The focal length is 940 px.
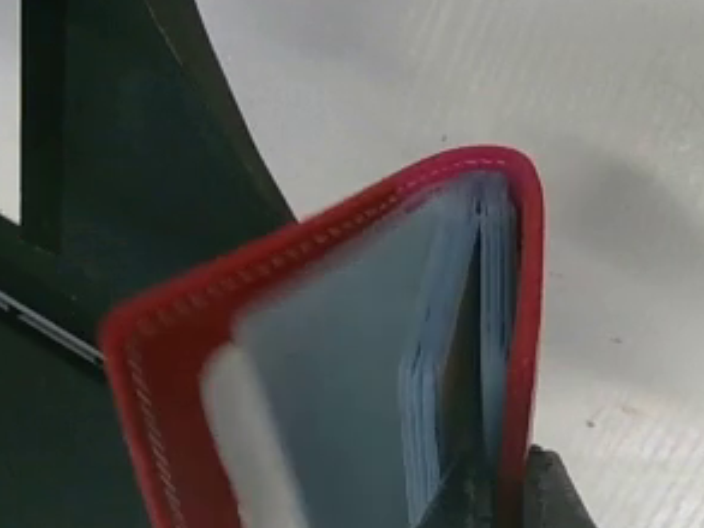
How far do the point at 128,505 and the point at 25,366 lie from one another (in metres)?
0.065

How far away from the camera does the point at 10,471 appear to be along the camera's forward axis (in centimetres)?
38.1

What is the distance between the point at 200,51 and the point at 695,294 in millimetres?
169

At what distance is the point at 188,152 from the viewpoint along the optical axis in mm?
185

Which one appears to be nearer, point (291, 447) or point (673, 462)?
point (291, 447)

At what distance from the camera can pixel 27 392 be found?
37.4 centimetres

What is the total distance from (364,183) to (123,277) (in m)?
0.127

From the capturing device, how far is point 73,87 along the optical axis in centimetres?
19.2

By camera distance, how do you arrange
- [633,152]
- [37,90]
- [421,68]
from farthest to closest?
1. [421,68]
2. [633,152]
3. [37,90]

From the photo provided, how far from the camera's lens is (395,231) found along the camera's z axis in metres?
0.160

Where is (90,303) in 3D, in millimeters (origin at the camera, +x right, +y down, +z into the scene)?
(-95, 15, 364)

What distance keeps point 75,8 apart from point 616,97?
0.527 ft

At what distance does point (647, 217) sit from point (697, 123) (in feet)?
0.103

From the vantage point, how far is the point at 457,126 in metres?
0.301

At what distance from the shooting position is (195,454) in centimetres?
17.3

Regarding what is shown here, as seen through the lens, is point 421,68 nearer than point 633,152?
No

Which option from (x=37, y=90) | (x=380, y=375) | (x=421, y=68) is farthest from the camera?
(x=421, y=68)

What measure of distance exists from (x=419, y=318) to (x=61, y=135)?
0.088m

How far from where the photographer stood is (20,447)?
37.8 centimetres

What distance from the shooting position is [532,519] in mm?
106

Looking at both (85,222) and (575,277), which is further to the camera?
(575,277)

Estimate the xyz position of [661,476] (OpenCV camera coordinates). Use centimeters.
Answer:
(10.0, 6.9, 28.9)

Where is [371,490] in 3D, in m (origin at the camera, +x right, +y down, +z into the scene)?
(0.003, 0.040, 0.166)
